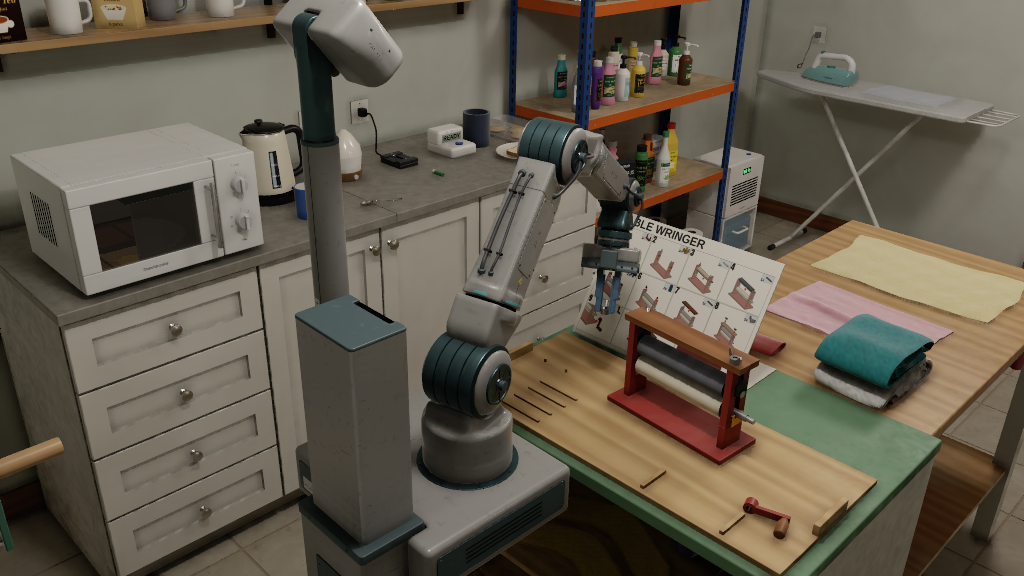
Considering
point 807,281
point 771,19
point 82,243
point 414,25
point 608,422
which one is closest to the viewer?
point 608,422

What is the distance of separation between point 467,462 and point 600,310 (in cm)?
53.0

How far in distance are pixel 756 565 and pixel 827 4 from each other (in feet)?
12.924

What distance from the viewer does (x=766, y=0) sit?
4.794 meters

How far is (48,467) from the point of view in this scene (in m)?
2.555

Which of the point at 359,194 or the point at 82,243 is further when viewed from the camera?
the point at 359,194

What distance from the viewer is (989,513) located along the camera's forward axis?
2.641 meters

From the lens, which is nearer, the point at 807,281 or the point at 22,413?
the point at 807,281

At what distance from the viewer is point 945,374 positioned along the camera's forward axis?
191.0 centimetres

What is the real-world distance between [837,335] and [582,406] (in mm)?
558

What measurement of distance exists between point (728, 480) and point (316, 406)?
752 millimetres

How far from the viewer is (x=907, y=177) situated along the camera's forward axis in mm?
4549

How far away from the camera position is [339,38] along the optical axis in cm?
109.8

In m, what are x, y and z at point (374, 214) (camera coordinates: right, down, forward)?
(-0.402, -0.215, 2.575)

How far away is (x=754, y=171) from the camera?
4465 mm

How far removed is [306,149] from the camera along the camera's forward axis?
119.8 centimetres

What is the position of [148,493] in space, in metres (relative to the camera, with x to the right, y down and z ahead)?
(-0.954, 0.539, 2.312)

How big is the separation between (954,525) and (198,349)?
204.1cm

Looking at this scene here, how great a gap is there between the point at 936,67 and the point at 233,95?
10.973 ft

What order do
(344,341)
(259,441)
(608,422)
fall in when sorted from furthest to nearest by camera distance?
(259,441), (608,422), (344,341)

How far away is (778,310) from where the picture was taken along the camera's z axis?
85.04 inches

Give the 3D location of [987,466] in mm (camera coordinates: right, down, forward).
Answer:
(1389, 521, 2574)
